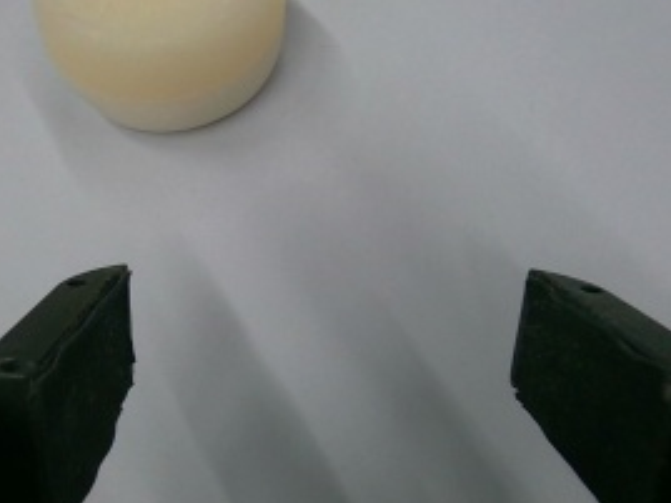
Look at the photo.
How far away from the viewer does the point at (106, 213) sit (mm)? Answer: I'd estimate 142 millimetres.
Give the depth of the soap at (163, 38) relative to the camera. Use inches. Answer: It's about 4.9 inches away.
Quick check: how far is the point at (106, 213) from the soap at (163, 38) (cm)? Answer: Around 4.9 centimetres.
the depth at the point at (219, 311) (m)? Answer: Its depth is about 0.133 metres.
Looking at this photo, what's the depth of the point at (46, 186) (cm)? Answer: Its depth is about 14.5 centimetres.
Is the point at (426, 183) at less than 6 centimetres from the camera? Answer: No
